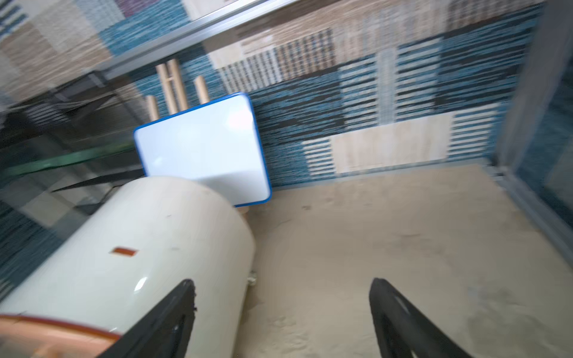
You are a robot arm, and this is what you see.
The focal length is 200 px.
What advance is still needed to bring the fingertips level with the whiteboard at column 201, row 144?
356 millimetres.

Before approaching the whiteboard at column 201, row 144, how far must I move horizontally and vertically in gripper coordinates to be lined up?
180 millimetres left, 47 millimetres down.

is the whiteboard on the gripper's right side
Nope.

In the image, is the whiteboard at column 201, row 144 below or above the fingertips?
Above.

